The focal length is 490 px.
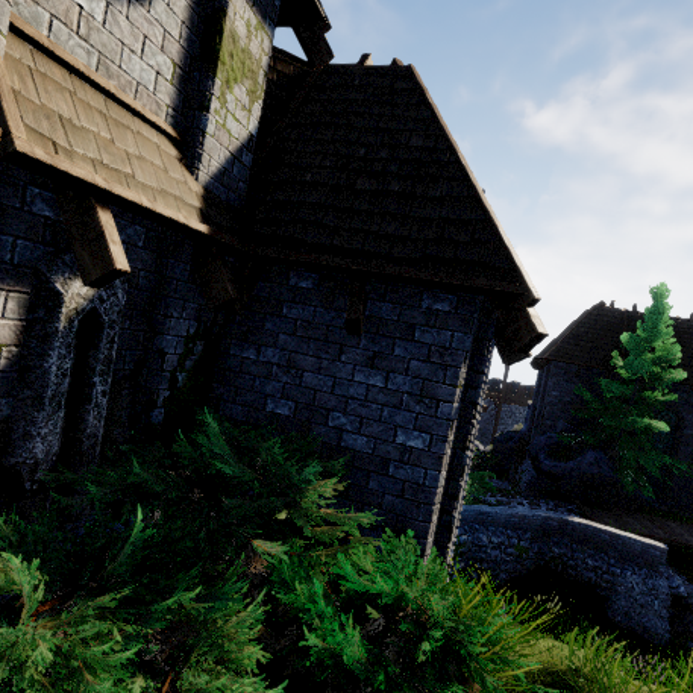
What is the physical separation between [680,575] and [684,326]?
1269cm

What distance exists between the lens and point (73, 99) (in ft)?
11.6

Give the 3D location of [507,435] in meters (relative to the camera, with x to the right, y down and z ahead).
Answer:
(10.44, 5.82, 31.05)

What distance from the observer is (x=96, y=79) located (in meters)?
3.75

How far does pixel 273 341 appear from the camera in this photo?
5.73m

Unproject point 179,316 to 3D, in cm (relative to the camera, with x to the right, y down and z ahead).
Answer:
(-168, -30, 495)

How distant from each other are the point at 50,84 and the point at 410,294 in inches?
139

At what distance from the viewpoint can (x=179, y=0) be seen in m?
4.47

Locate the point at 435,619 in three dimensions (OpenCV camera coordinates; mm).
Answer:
(684, 2074, 3634)

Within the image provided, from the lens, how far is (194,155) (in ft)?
15.8

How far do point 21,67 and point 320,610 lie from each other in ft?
13.3

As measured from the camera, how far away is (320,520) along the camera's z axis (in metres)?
4.07

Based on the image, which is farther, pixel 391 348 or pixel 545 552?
pixel 545 552

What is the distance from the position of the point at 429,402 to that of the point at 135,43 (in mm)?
4218

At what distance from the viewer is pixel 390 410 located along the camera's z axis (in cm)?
528

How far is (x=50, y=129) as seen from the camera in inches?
123

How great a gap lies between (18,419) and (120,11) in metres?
3.27

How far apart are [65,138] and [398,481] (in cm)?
421

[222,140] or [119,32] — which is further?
[222,140]

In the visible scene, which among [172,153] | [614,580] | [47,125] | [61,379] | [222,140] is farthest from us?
[614,580]

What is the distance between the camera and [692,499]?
2200cm

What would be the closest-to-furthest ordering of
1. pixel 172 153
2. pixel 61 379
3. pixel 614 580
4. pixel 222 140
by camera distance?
pixel 61 379 → pixel 172 153 → pixel 222 140 → pixel 614 580

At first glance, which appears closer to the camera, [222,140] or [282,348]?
[222,140]
